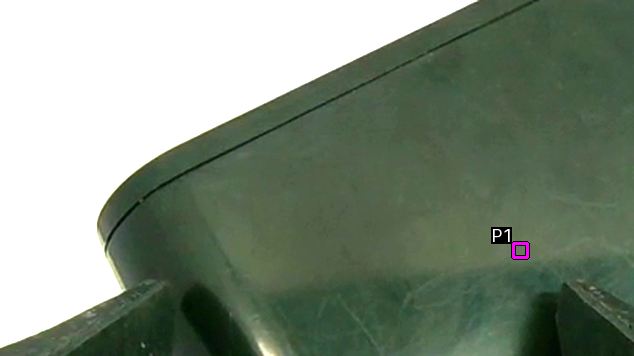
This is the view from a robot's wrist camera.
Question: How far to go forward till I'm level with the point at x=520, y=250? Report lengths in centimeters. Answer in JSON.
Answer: {"answer_cm": 1.1}

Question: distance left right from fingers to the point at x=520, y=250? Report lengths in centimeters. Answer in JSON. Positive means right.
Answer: {"right_cm": 3.7}

